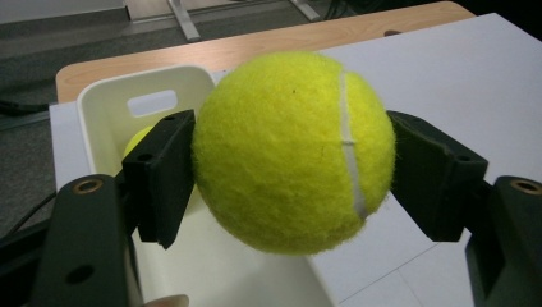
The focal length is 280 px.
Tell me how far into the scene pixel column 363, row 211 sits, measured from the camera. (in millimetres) 71 millimeters.
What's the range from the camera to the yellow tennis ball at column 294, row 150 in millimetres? 61 millimeters.
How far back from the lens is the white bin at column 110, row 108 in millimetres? 228 millimeters.
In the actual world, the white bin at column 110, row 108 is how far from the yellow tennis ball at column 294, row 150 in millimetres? 219 millimeters.
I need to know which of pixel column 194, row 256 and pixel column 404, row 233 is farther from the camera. Pixel column 404, row 233.
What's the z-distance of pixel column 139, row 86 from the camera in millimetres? 229 millimeters.
